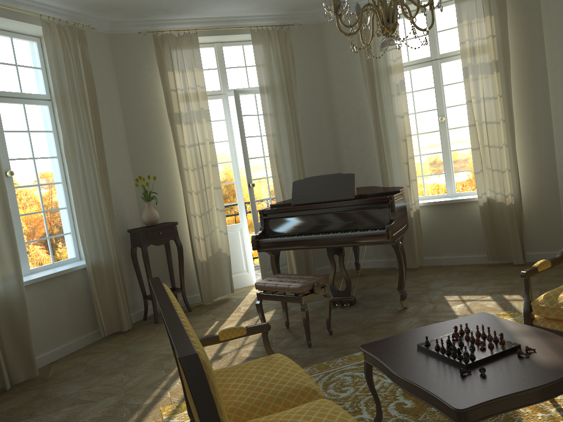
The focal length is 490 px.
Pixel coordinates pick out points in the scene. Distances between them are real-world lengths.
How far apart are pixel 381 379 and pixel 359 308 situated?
1738 millimetres

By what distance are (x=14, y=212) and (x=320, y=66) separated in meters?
4.27

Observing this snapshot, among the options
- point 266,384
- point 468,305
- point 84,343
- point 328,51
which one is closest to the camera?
point 266,384

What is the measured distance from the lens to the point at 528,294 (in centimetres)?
307

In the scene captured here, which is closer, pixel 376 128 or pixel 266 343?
pixel 266 343

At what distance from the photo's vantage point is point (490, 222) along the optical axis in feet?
20.0

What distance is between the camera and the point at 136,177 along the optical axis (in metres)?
6.09

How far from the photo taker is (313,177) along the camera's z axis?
5.21m

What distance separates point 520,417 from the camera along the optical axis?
2697mm

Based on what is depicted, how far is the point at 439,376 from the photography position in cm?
228

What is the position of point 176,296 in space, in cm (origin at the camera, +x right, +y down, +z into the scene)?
(-132, 108, 613)

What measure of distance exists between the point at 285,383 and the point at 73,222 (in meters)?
4.17

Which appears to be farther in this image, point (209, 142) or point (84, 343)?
point (209, 142)

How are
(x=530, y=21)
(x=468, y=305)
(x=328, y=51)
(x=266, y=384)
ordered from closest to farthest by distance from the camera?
(x=266, y=384), (x=468, y=305), (x=530, y=21), (x=328, y=51)

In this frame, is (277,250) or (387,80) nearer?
(277,250)

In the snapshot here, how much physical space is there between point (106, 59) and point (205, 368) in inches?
212

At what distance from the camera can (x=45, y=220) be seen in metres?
5.28

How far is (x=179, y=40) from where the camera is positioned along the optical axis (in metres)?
6.02

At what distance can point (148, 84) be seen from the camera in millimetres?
6102

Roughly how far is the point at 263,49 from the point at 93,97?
2258mm

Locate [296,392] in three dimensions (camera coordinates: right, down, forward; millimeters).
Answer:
(68, 818, 2194)

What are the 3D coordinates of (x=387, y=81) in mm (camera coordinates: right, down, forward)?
(1370, -1684, 6313)

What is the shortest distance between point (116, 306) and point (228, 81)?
332cm
